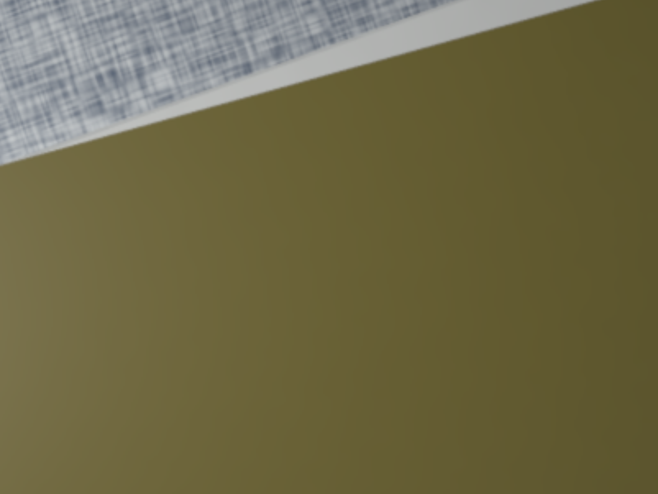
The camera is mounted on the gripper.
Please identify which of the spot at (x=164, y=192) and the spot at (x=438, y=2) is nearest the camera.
spot at (x=164, y=192)
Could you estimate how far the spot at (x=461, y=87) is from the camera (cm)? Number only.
34.0
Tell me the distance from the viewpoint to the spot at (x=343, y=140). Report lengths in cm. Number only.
34.1
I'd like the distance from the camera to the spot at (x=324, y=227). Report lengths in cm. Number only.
34.2
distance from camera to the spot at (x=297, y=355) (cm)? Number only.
34.3
